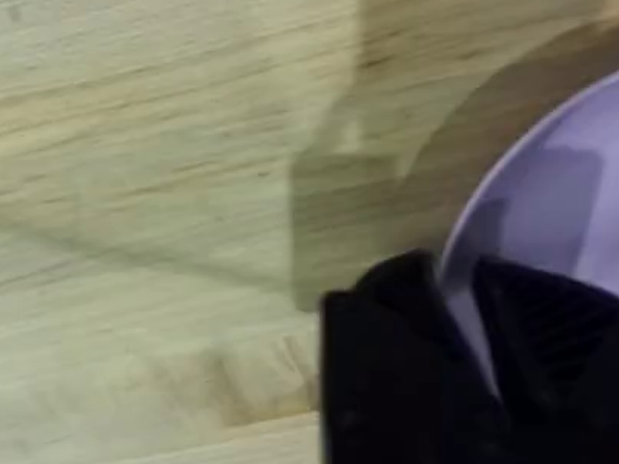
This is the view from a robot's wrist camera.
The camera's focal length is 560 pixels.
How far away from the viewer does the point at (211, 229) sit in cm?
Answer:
19.5 cm
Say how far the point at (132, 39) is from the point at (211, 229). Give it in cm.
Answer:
6.6 cm
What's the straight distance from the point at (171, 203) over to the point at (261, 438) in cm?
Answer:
12.3 cm
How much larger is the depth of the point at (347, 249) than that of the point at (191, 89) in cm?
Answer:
3.2 cm
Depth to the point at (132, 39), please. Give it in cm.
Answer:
16.2 cm
